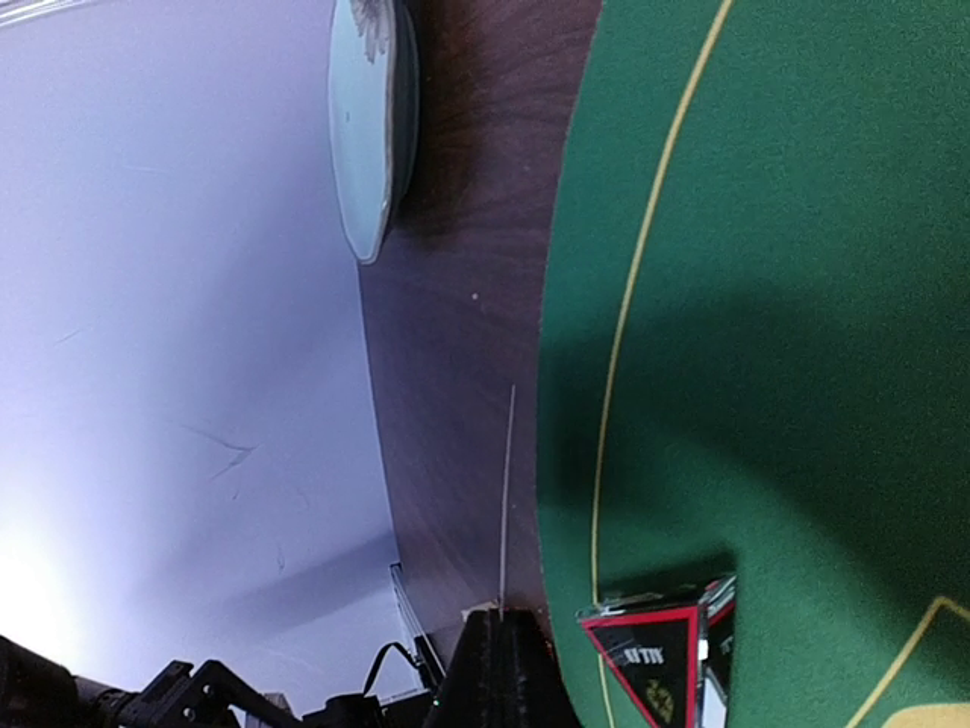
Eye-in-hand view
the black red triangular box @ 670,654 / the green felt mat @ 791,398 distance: 7cm
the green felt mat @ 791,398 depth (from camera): 8cm
